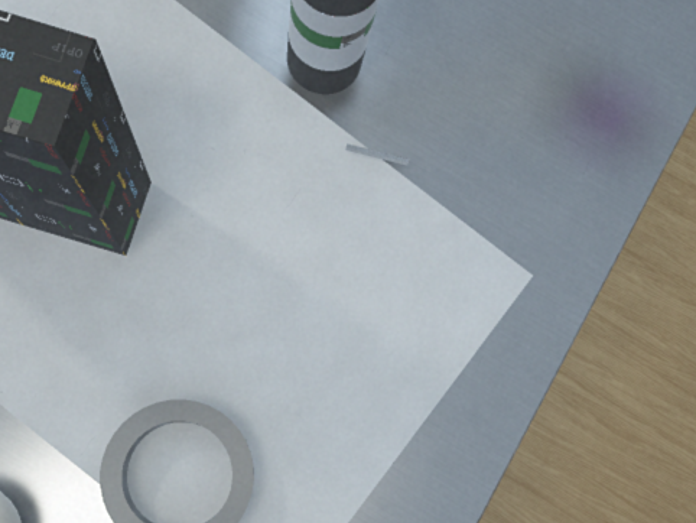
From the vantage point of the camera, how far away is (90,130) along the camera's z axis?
438 millimetres

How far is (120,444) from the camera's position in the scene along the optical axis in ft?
1.791

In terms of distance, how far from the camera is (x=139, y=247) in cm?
60.4

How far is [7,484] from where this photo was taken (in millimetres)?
554

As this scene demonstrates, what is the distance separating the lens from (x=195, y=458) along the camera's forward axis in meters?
0.572

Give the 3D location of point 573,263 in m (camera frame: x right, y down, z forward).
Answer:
(0.175, 0.003, 0.640)

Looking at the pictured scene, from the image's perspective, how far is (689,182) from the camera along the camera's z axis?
62.21 inches

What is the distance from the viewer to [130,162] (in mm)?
539

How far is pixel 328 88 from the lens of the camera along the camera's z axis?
0.641m

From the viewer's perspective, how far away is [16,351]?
22.68 inches
